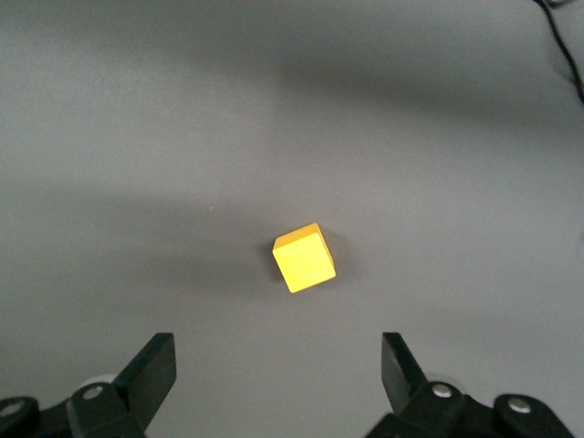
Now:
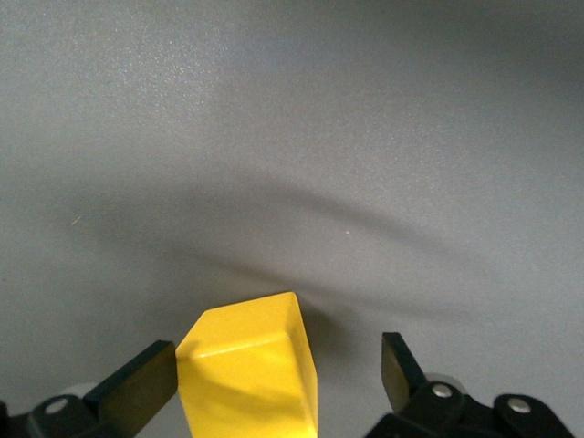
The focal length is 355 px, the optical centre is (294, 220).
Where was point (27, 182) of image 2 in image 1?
[186, 195]
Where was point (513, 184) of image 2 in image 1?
[406, 158]
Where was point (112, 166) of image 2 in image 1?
[223, 181]
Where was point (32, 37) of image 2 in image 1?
[180, 130]
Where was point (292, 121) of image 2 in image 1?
[301, 147]
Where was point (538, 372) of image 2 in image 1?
[434, 242]
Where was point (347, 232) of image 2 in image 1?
[334, 192]
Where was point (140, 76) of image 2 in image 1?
[230, 138]
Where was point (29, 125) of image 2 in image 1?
[183, 169]
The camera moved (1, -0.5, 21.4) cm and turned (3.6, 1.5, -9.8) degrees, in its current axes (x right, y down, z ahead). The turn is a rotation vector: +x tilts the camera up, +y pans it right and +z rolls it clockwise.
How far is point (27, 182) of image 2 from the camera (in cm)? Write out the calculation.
In image 1: (186, 195)
Lens distortion: small
Without the rotation = (186, 195) rotated by (-3.6, -1.5, 9.8) degrees = (180, 198)
Shift in x = 180 - 27 = 153 px
Pixels from centre = 180 - 294 = -114 px
Depth = (focal length * move right - pixels from centre * move ahead) / shift = (355 * 1 - (-114) * 21.4) / 153 = (355 - (-2439.6)) / 153 = 2794.6 / 153 = 18.3 cm
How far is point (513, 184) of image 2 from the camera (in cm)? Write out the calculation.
In image 1: (406, 158)
Lens distortion: small
Without the rotation = (406, 158) rotated by (-3.6, -1.5, 9.8) degrees = (402, 200)
Shift in x = 402 - 513 = -111 px
Pixels from centre = 402 - 294 = 108 px
Depth = (focal length * move right - pixels from centre * move ahead) / shift = (355 * 1 - 108 * 21.4) / (-111) = (355 - 2311.2) / (-111) = -1956.2 / (-111) = 17.6 cm
